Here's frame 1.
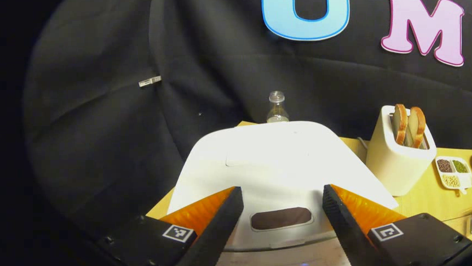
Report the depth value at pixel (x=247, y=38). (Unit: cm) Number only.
50.6

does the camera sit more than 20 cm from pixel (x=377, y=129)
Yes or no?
yes

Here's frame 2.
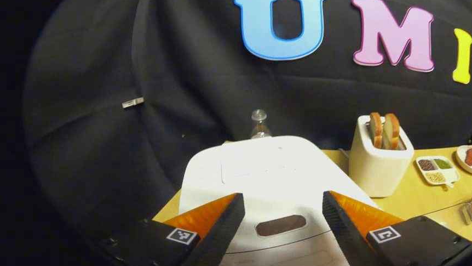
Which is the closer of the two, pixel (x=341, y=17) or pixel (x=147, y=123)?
pixel (x=341, y=17)

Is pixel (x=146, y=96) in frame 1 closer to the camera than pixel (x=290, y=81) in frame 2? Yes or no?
no

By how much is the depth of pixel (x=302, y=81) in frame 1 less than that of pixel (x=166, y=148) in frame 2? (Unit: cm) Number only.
34.3

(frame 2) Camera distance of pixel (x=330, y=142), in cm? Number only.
59.8

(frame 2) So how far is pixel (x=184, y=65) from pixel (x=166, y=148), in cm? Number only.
47.0

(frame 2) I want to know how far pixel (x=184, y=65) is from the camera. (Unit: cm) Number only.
63.8

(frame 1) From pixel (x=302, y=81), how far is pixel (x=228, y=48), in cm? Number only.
29.4

